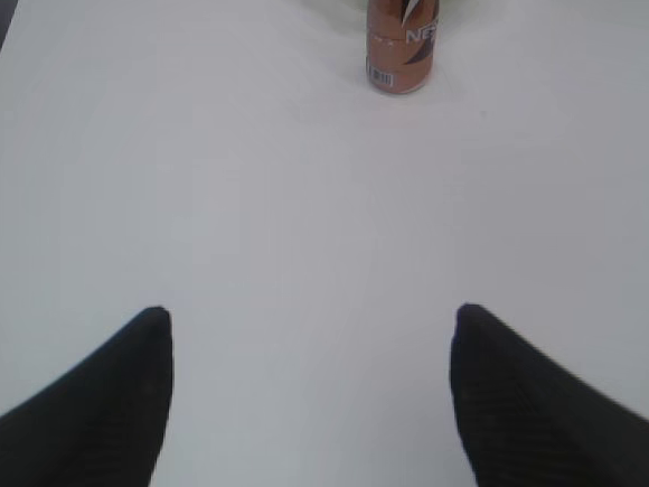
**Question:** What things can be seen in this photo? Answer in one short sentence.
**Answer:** A brown can stands on a white surface, with two dark gripper fingers at the bottom.

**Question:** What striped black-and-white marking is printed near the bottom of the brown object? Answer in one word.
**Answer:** Barcode

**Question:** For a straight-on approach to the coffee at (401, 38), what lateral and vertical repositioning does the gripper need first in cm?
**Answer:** 7 cm right / 4 cm up

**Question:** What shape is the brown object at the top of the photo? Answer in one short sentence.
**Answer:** It is a cylinder.

